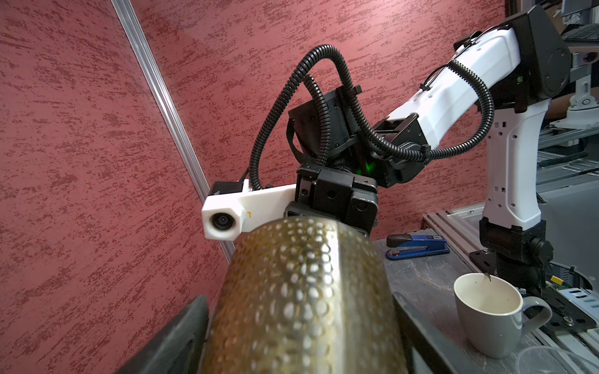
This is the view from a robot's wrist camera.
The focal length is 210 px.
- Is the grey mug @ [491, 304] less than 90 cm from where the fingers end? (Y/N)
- Y.
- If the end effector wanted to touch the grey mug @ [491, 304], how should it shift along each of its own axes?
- 32.8 cm right, 24.0 cm down, 16.8 cm forward.
